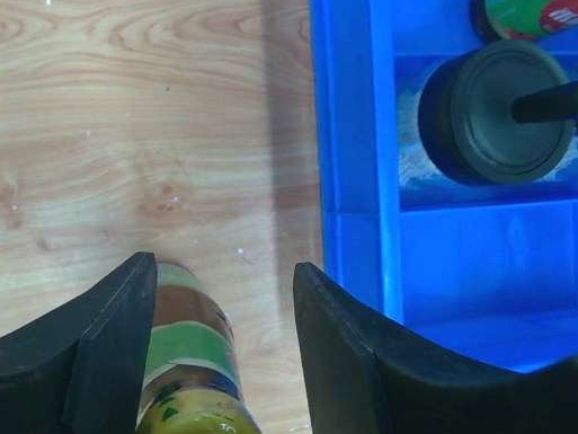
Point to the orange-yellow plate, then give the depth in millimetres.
not in the image
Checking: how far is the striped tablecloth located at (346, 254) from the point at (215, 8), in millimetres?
not visible
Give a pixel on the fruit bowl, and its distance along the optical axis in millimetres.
no fruit bowl in view
